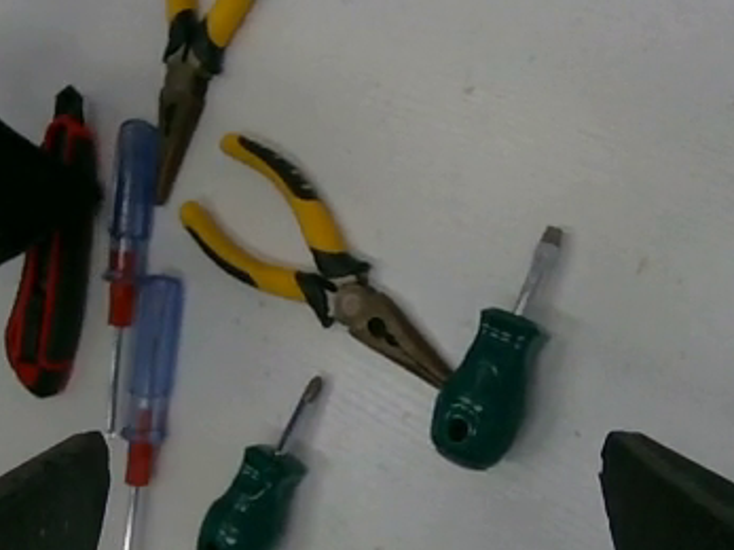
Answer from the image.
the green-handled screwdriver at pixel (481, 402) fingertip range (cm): 16.1
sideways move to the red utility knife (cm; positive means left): 15.9
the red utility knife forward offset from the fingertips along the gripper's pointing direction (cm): 20.1
